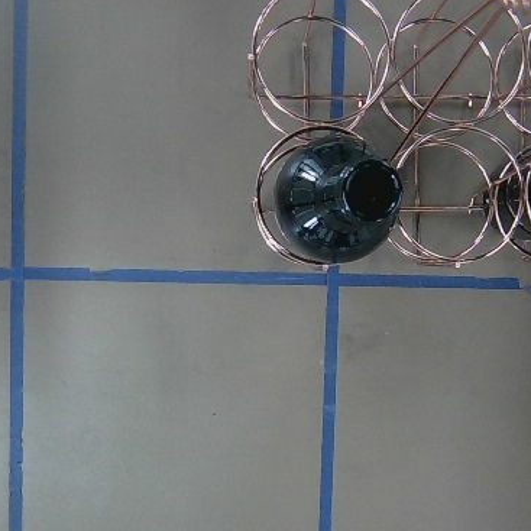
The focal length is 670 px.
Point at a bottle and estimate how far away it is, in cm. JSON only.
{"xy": [337, 194], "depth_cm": 28.6}
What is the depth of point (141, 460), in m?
0.528
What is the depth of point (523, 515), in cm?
55.8
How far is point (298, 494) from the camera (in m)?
0.541
